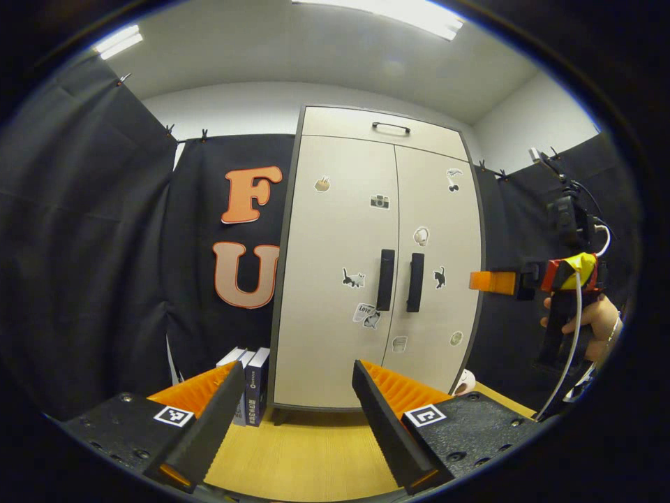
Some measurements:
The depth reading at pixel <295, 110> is 47.0 in.
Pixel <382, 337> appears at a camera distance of 19.7 in.
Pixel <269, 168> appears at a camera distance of 39.2 in.
